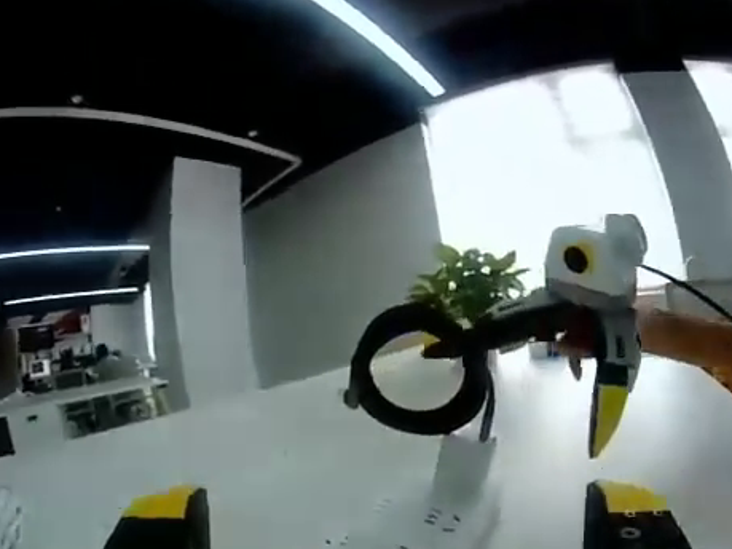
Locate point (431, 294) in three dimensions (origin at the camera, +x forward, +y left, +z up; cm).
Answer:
(98.4, -19.2, -5.7)

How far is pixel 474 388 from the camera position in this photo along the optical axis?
206 millimetres

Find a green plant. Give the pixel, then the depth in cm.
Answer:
(469, 281), 90.4 cm

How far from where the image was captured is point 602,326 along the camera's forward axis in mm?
212

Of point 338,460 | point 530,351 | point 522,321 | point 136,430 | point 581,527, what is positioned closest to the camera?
point 581,527

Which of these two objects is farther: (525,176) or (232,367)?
(232,367)

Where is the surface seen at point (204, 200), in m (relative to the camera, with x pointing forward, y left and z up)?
(2.657, 1.387, 0.688)

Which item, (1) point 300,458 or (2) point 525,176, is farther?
(2) point 525,176

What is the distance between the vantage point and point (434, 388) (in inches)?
27.91

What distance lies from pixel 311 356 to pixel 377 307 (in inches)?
37.45

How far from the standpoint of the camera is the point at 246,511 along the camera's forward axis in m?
0.256

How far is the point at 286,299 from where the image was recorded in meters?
3.515

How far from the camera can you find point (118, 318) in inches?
165.12

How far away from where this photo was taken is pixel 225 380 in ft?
8.297

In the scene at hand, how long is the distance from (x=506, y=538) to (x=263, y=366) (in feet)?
12.877

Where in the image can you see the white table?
[692,444]

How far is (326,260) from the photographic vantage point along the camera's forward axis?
318.9 cm

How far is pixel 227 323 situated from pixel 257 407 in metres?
2.124

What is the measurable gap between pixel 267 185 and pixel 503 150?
2.507m
